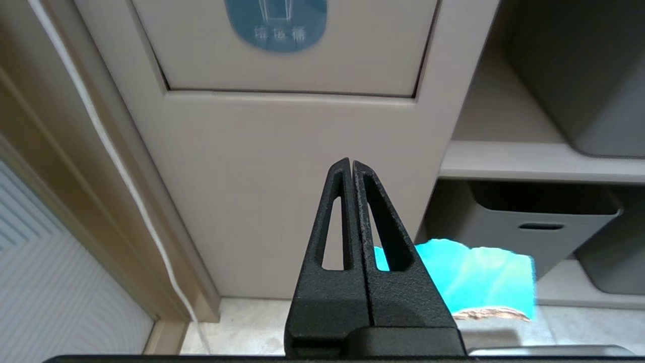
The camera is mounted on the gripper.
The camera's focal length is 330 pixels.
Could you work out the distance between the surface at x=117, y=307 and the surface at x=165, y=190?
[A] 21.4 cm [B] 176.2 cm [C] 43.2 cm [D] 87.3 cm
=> [A] 21.4 cm
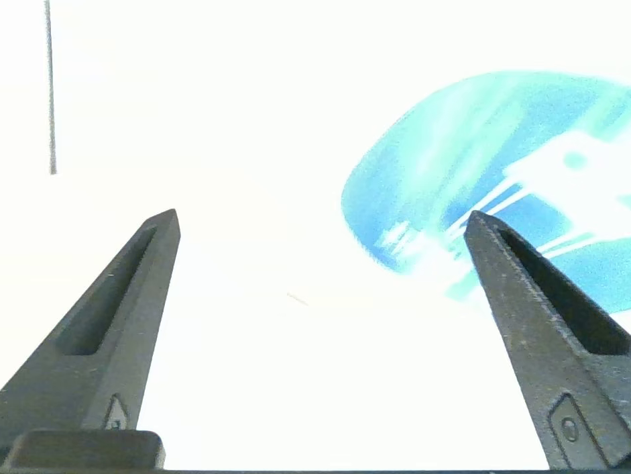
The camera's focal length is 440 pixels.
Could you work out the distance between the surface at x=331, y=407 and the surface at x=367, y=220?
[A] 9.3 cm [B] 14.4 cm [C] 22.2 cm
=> [B] 14.4 cm
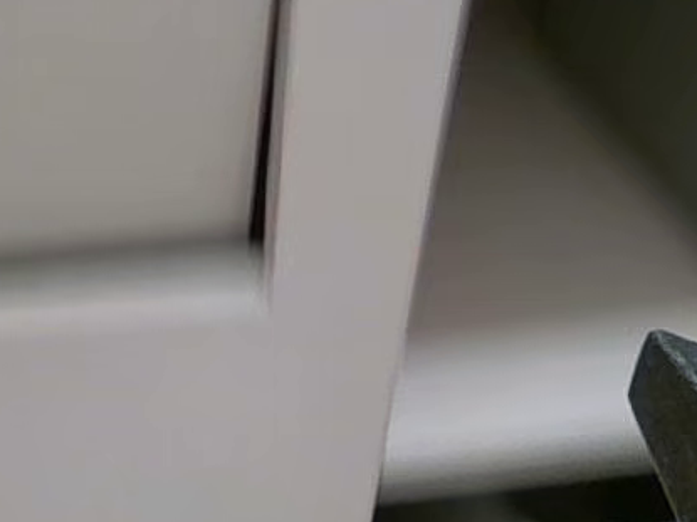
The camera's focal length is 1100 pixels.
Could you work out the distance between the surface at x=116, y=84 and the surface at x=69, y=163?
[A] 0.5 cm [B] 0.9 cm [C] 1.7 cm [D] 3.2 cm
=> [D] 3.2 cm
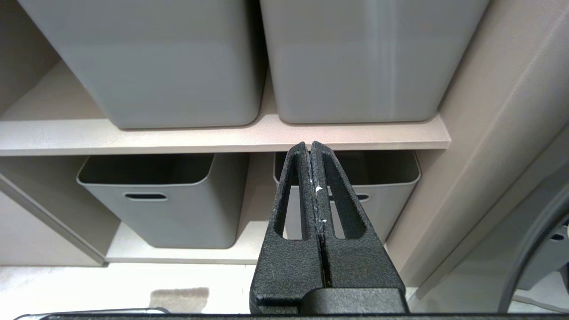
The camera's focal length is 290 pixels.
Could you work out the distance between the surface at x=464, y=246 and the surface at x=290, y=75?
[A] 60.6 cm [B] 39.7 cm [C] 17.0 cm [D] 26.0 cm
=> [B] 39.7 cm
